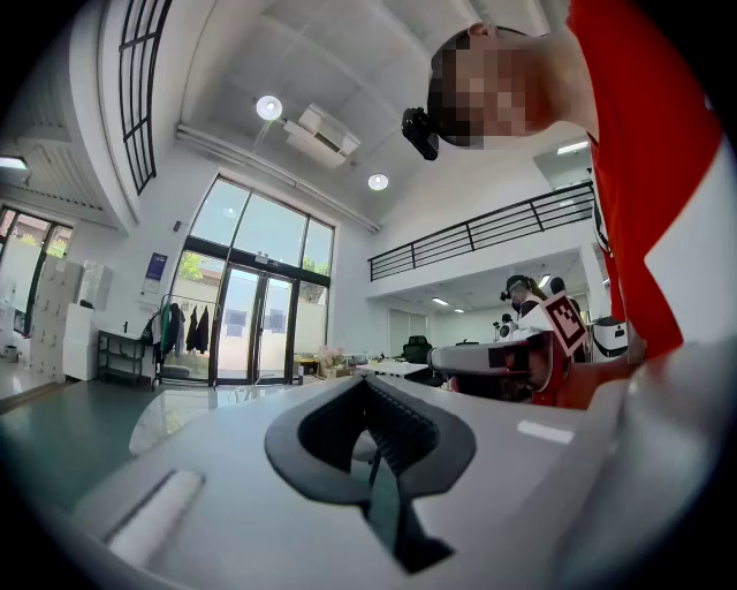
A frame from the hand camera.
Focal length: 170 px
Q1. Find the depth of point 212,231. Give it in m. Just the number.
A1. 2.757

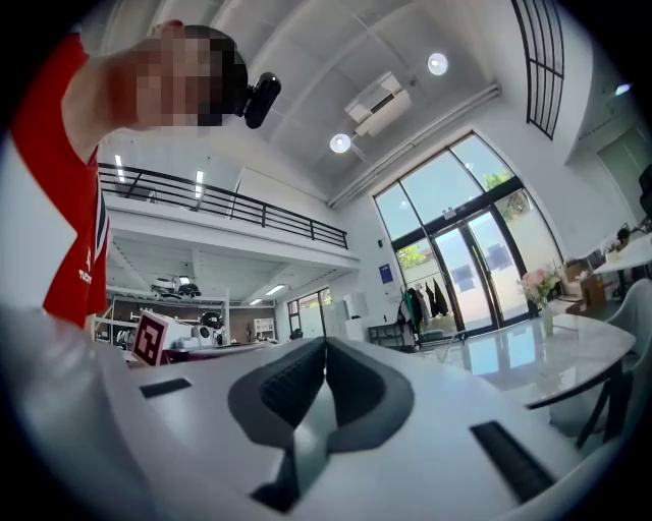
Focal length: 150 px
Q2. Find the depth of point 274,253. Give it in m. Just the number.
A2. 2.732

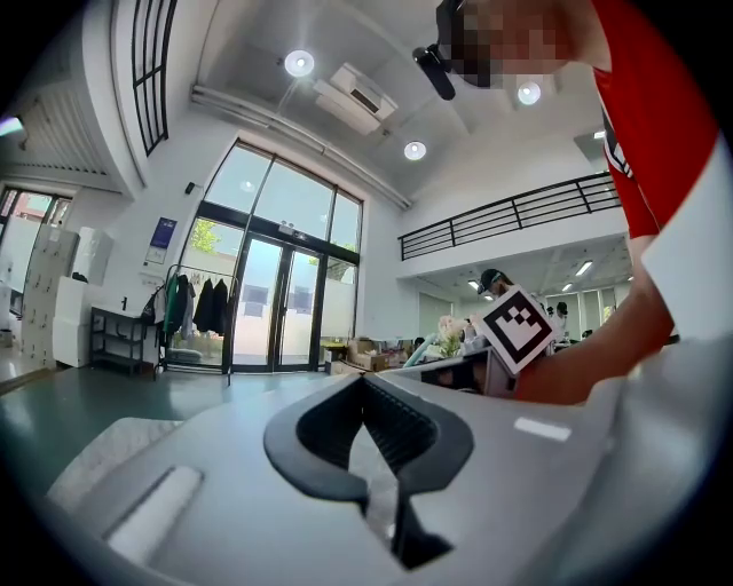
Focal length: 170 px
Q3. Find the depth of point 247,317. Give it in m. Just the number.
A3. 2.551

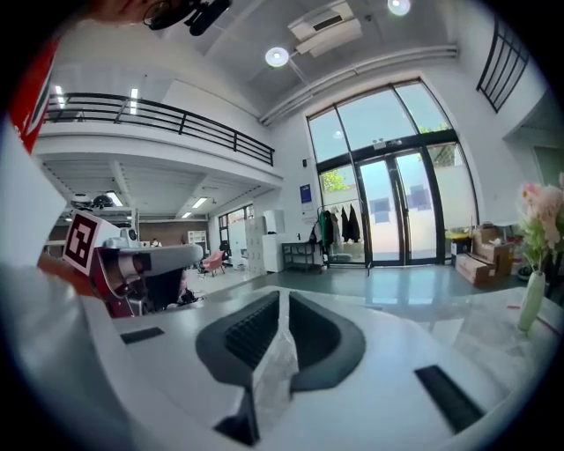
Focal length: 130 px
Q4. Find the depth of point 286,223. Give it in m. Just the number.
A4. 3.604

